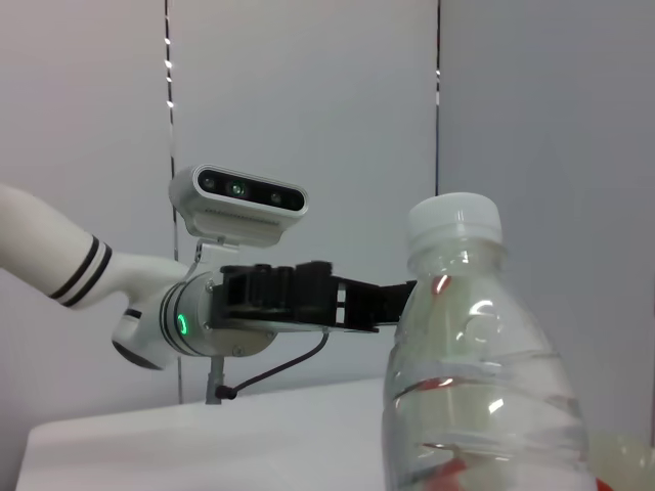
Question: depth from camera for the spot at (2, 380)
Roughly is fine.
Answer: That's 80 cm.

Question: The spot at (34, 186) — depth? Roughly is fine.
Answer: I'd estimate 80 cm.

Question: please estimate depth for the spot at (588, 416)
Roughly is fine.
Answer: It's 72 cm away.

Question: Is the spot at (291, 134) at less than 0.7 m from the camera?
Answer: No

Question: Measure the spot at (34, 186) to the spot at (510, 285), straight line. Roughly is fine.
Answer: It comes to 64 cm.

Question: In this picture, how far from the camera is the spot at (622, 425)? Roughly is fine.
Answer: The camera is 68 cm from the spot at (622, 425).

